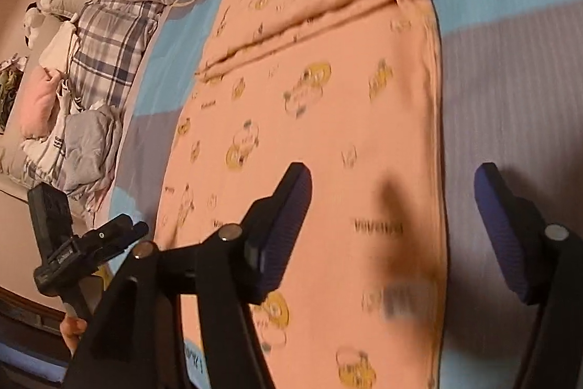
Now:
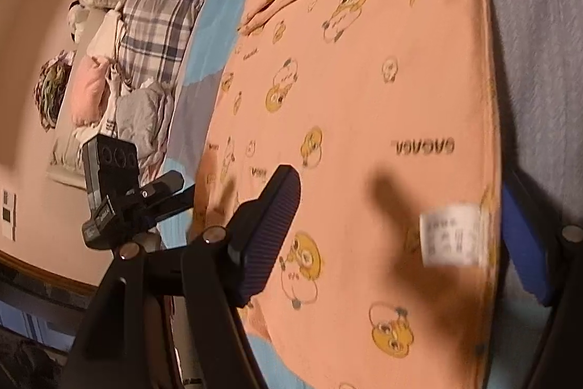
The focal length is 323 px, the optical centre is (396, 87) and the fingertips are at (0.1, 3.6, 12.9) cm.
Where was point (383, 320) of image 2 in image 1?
[348, 361]
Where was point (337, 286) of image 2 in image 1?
[304, 334]
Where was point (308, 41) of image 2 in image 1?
[269, 108]
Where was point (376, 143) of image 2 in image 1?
[337, 218]
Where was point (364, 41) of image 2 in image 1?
[325, 123]
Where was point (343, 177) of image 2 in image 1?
[307, 244]
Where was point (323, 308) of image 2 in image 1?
[292, 352]
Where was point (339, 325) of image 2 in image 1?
[307, 367]
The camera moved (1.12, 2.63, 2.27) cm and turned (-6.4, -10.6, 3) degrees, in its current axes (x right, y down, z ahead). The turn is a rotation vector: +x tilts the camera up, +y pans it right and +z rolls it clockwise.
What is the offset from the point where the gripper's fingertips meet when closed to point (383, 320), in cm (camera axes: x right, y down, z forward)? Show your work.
In image 1: (348, 361)
Lens distortion: too large to triangulate
Estimated depth ≈ 10.8 cm
Right of the camera ≈ -0.6 cm
Down from the camera ≈ 9.6 cm
Offset = (right, down, depth) - fingertips = (-0.6, 9.6, 10.8) - (0.1, 3.6, 12.9) = (-0.7, 6.0, -2.1) cm
Between the fingers? no
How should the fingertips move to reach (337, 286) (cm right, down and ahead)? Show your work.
In image 1: (304, 334)
Lens distortion: too large to triangulate
Estimated depth ≈ 12.9 cm
Right of the camera ≈ -2.8 cm
Down from the camera ≈ 9.3 cm
Offset = (right, down, depth) - fingertips = (-2.8, 9.3, 12.9) - (0.1, 3.6, 12.9) = (-2.9, 5.7, 0.0) cm
Between the fingers? no
